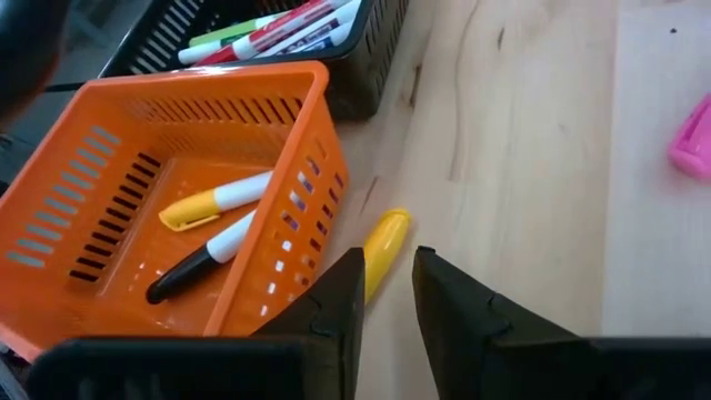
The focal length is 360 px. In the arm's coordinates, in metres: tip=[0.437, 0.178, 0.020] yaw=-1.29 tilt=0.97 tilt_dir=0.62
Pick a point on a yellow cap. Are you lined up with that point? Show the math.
Yellow cap: pixel (383, 243)
Going straight down, the gripper lands at: (418, 290)
Offset right in the picture ≈ -0.008 m
Offset up in the picture ≈ 0.016 m
Picture right, in the arm's axes = (cos(yaw), sin(yaw)) = (cos(-1.29), sin(-1.29)) = (0.277, -0.961)
Picture up, in the arm's axes = (-sin(yaw), cos(yaw)) = (0.961, 0.277)
Move = offset right · picture right + offset up · picture up = -0.008 · (0.277, -0.961) + 0.016 · (0.961, 0.277) = (0.013, 0.012) m
Target = tip + move = (0.437, 0.178) + (0.013, 0.012) = (0.450, 0.190) m
Distance to move = √(0.013² + 0.012²) = 0.018 m
Lined up (within 0.02 m)? 0.018 < 0.02, so yes
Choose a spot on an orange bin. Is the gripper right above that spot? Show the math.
Orange bin: pixel (159, 137)
Going straight down, the gripper lands at: (418, 290)
Offset right in the picture ≈ -0.131 m
Offset up in the picture ≈ 0.096 m
Picture right, in the arm's axes = (cos(yaw), sin(yaw)) = (cos(-1.29), sin(-1.29)) = (0.277, -0.961)
Picture up, in the arm's axes = (-sin(yaw), cos(yaw)) = (0.961, 0.277)
Move = offset right · picture right + offset up · picture up = -0.131 · (0.277, -0.961) + 0.096 · (0.961, 0.277) = (0.056, 0.152) m
Target = tip + move = (0.437, 0.178) + (0.056, 0.152) = (0.493, 0.330) m
Distance to move = √(0.056² + 0.152²) = 0.162 m
Lined up (within 0.02 m)? 0.162 ≥ 0.02, so no
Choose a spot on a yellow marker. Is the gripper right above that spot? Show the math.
Yellow marker: pixel (198, 209)
Going straight down, the gripper lands at: (418, 290)
Offset right in the picture ≈ -0.100 m
Offset up in the picture ≈ 0.048 m
Picture right, in the arm's axes = (cos(yaw), sin(yaw)) = (cos(-1.29), sin(-1.29)) = (0.277, -0.961)
Picture up, in the arm's axes = (-sin(yaw), cos(yaw)) = (0.961, 0.277)
Move = offset right · picture right + offset up · picture up = -0.100 · (0.277, -0.961) + 0.048 · (0.961, 0.277) = (0.018, 0.109) m
Target = tip + move = (0.437, 0.178) + (0.018, 0.109) = (0.455, 0.287) m
Distance to move = √(0.018² + 0.109²) = 0.110 m
Lined up (within 0.02 m)? 0.110 ≥ 0.02, so no
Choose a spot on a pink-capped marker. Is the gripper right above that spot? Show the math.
Pink-capped marker: pixel (690, 146)
Going straight down, the gripper lands at: (418, 290)
Offset right in the picture ≈ 0.093 m
Offset up in the picture ≈ 0.034 m
Picture right, in the arm's axes = (cos(yaw), sin(yaw)) = (cos(-1.29), sin(-1.29)) = (0.277, -0.961)
Picture up, in the arm's axes = (-sin(yaw), cos(yaw)) = (0.961, 0.277)
Move = offset right · picture right + offset up · picture up = 0.093 · (0.277, -0.961) + 0.034 · (0.961, 0.277) = (0.058, -0.080) m
Target = tip + move = (0.437, 0.178) + (0.058, -0.080) = (0.495, 0.098) m
Distance to move = √(0.058² + (-0.080)²) = 0.099 m
Lined up (within 0.02 m)? 0.099 ≥ 0.02, so no
